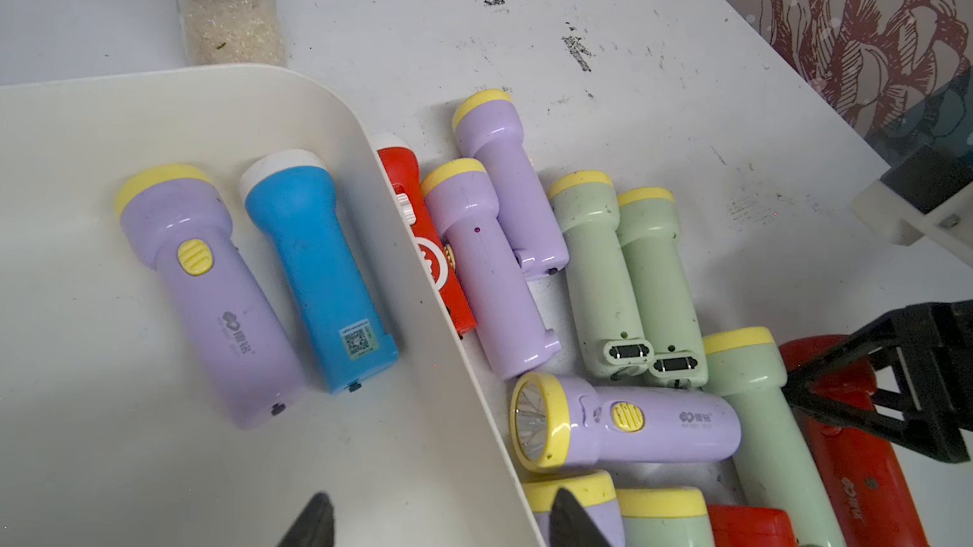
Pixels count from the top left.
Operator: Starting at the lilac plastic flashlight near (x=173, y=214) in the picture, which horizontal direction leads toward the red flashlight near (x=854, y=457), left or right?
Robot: right
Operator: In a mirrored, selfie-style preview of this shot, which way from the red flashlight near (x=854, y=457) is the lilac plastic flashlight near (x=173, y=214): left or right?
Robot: right
